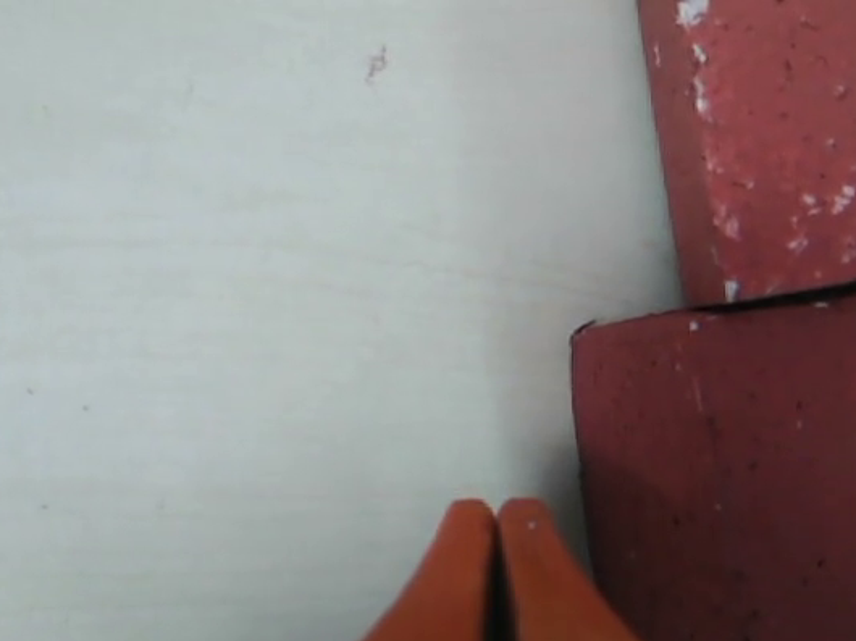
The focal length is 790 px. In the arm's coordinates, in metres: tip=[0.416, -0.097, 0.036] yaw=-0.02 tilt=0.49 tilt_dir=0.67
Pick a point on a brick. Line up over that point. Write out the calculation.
Brick: pixel (832, 133)
Spot straight below the gripper: (408, 496)
Gap right in the image ≈ 0.056 m
Gap up in the image ≈ 0.067 m
Image right, in the arm's axes = (cos(yaw), sin(yaw)) = (cos(-0.02), sin(-0.02)) = (1.000, -0.020)
Image up, in the arm's axes = (-sin(yaw), cos(yaw)) = (0.020, 1.000)
Move = gap right × image right + gap up × image up = 0.056 × (1.000, -0.020) + 0.067 × (0.020, 1.000) = (0.057, 0.066) m
Target = tip + move = (0.416, -0.097) + (0.057, 0.066) = (0.473, -0.031) m
Distance to move = √(0.057² + 0.066²) = 0.087 m
Lined up before the move (within 0.02 m)? 0.087 ≥ 0.02, so no
